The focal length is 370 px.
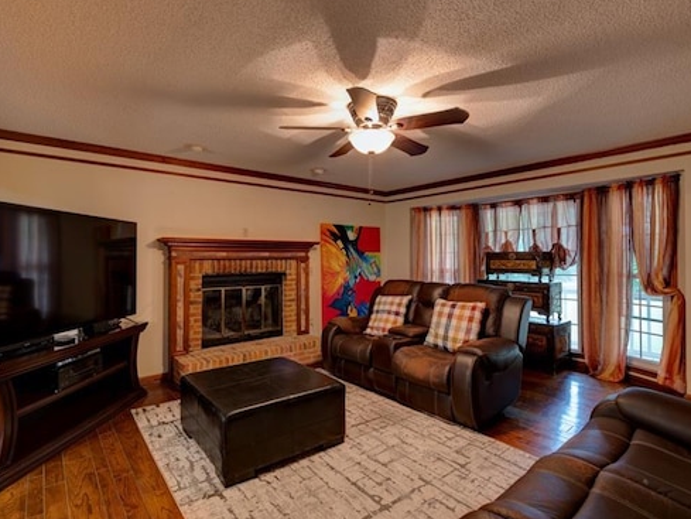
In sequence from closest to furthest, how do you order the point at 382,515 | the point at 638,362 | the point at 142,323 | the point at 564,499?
the point at 564,499 < the point at 382,515 < the point at 142,323 < the point at 638,362

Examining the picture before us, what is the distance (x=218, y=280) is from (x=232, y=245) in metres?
0.46

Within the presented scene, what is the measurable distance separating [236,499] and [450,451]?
140 centimetres

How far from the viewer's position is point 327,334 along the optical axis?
13.3 ft

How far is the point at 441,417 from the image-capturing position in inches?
118

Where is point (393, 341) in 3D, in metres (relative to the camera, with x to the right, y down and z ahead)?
(0.42, 0.75, 3.42)

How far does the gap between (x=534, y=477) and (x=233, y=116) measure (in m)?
2.83

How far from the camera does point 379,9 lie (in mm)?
1634

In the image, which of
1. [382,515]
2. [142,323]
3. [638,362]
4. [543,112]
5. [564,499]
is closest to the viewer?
[564,499]

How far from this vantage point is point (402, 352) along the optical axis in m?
3.29

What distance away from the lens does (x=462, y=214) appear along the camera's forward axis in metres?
5.45

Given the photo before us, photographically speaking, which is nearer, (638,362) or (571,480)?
(571,480)

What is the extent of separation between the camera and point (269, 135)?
10.7 feet

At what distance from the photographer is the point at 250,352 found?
13.0 ft

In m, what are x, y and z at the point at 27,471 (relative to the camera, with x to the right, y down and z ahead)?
(-1.92, 1.28, 2.12)

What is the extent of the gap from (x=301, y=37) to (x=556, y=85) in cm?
168

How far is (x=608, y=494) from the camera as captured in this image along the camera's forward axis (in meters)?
1.33

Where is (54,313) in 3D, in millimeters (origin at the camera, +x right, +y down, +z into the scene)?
(-2102, 387, 2533)

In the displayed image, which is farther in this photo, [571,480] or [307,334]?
[307,334]

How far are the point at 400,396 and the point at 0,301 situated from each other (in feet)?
9.80

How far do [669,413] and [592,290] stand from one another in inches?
115

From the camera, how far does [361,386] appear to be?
3.69 m

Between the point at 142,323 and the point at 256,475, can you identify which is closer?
the point at 256,475
